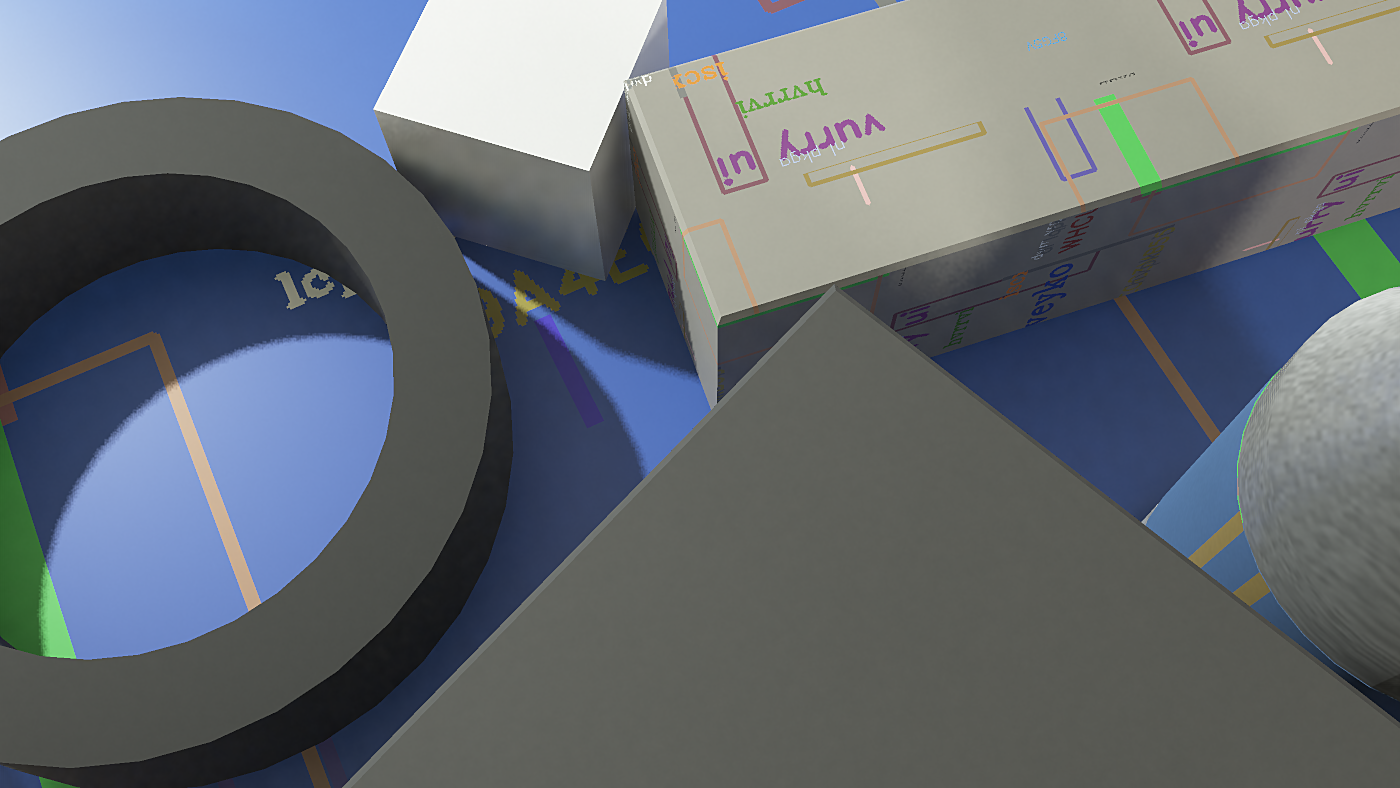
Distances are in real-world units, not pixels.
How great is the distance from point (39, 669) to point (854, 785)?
0.401ft

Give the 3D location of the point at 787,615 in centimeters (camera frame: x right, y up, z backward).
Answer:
(0.8, -2.0, -12.4)

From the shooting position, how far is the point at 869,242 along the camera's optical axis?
195 mm

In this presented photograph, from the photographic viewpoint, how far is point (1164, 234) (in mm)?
215

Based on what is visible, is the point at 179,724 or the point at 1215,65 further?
the point at 1215,65

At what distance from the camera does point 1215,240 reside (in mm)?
225

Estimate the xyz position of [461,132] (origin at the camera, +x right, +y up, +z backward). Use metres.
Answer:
(-0.035, 0.039, -0.207)

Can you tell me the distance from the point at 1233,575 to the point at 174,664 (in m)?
0.135

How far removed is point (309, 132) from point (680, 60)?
70 mm

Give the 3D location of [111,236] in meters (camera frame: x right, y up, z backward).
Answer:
(-0.097, 0.026, -0.229)

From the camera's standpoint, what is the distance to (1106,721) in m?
0.120

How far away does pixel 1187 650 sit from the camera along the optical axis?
123 millimetres

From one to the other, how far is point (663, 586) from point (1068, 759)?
0.038m

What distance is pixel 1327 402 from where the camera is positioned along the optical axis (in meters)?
0.146

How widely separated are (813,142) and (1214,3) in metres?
0.066

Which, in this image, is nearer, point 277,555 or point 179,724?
point 179,724

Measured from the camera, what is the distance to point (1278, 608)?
0.154 meters

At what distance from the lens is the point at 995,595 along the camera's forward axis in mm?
125

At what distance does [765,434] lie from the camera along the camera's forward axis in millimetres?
131

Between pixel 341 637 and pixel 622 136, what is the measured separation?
0.284ft
